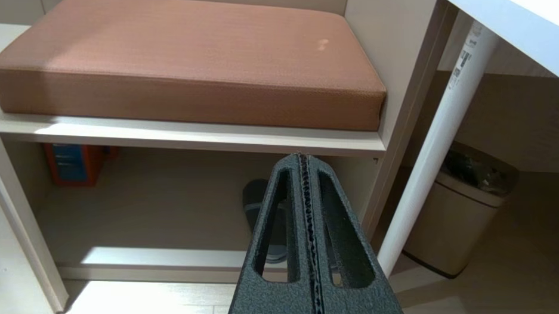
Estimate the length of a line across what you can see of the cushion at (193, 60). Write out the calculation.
Actual size: about 65.0 cm
Opposite edges: (2, 50), (374, 70)
Size in the image = sqrt((374 - 2)^2 + (70 - 50)^2) = 373 px
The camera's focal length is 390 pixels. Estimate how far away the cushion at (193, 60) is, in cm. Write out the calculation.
Distance from the camera = focal length * actual size / size in the image = 390 * 65.0 / 373 = 68.0 cm
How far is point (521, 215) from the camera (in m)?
1.18
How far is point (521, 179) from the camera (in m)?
1.33
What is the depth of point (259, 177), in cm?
111.4
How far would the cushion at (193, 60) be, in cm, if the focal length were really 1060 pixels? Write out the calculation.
Distance from the camera = focal length * actual size / size in the image = 1060 * 65.0 / 373 = 184.7 cm
